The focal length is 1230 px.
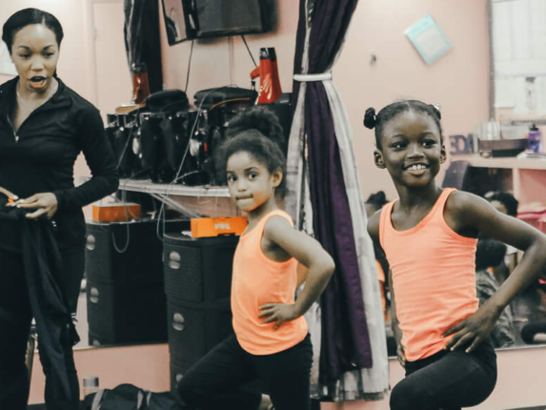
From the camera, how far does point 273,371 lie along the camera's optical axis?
3.39 m

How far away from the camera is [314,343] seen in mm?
4248

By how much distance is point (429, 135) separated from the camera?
9.42ft

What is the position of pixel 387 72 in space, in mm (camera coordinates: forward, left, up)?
(5128, -477, 553)

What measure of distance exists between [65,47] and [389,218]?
2090 mm

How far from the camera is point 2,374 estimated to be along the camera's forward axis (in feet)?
12.0

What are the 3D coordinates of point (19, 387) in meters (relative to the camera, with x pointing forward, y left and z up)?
(3.67, 0.73, -0.53)

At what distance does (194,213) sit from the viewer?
4.94 m

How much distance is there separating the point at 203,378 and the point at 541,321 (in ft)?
6.74

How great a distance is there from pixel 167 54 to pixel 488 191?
1.50m

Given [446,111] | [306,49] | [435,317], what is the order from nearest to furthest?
[435,317], [306,49], [446,111]

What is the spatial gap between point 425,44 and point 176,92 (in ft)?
3.53

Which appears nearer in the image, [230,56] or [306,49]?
[306,49]

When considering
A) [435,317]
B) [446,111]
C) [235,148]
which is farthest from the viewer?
[446,111]

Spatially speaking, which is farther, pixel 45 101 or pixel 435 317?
pixel 45 101

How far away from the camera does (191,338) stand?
4454mm

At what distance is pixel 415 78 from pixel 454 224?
2.41 metres

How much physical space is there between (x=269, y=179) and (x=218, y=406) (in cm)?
65

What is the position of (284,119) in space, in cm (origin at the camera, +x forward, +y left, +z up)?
(463, -4, 32)

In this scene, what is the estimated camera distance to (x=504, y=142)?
17.6ft

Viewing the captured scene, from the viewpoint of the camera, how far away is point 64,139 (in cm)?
360

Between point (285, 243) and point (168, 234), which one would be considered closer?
point (285, 243)

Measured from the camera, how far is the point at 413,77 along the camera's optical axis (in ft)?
17.0
